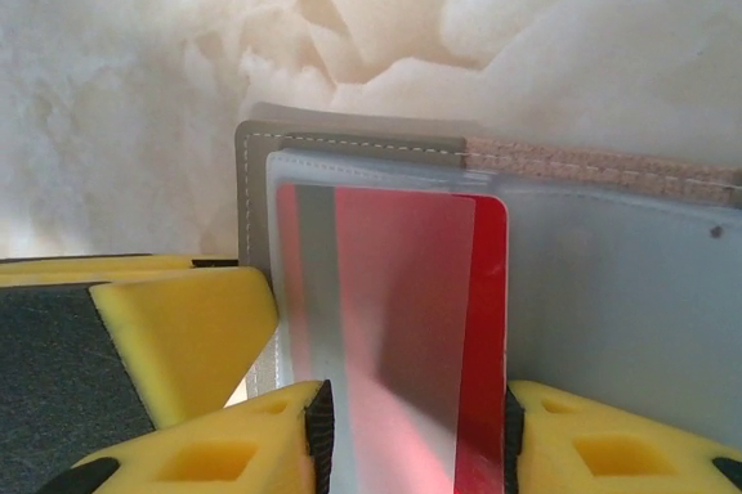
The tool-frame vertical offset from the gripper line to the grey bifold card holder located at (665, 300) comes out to 2.5 cm up.
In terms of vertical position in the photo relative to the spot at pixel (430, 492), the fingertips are further up.
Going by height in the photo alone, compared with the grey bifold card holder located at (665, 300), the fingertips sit lower.
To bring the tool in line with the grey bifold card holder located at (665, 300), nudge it right.
